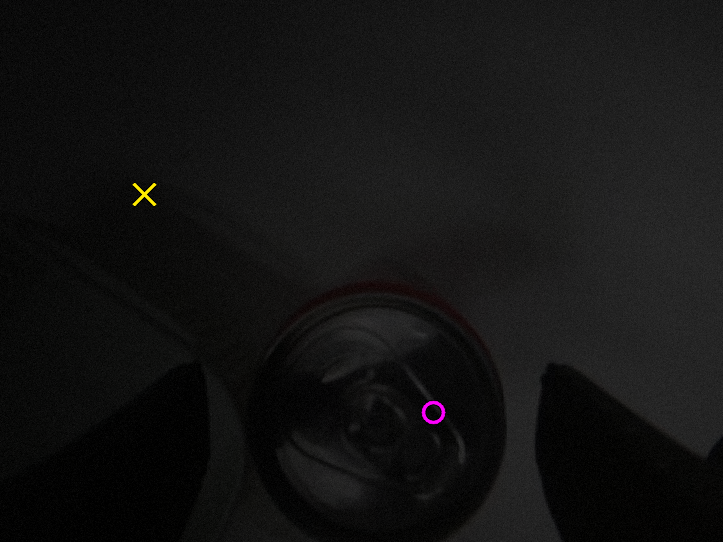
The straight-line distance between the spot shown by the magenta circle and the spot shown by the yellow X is 18 centimeters.
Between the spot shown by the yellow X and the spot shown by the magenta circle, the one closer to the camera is the spot shown by the magenta circle.
